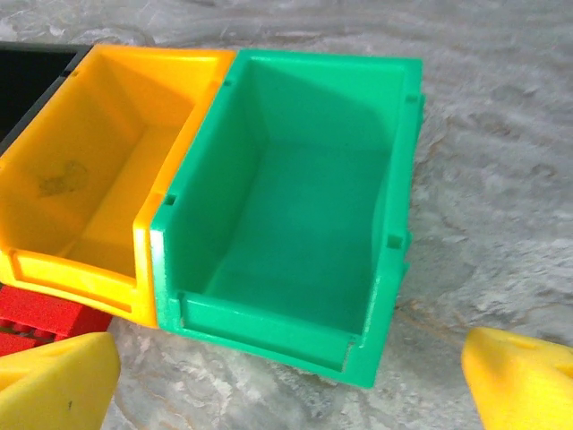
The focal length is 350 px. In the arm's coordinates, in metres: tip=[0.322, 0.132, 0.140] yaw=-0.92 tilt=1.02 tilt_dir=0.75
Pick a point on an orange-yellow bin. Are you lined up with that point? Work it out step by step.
Orange-yellow bin: at (88, 170)
Where the gripper would land if it went straight down: (326, 394)
Offset right in the picture ≈ -0.168 m
Offset up in the picture ≈ 0.154 m
Picture right, in the arm's axes = (cos(yaw), sin(yaw)) = (cos(-0.92), sin(-0.92)) = (0.606, -0.796)
Picture up, in the arm's axes = (-sin(yaw), cos(yaw)) = (0.796, 0.606)
Move = offset right · picture right + offset up · picture up = -0.168 · (0.606, -0.796) + 0.154 · (0.796, 0.606) = (0.021, 0.227) m
Goal = tip + move = (0.322, 0.132) + (0.021, 0.227) = (0.343, 0.359) m
Distance to move = √(0.021² + 0.227²) = 0.228 m
Lined up (within 0.02 m)? 0.228 ≥ 0.02, so no
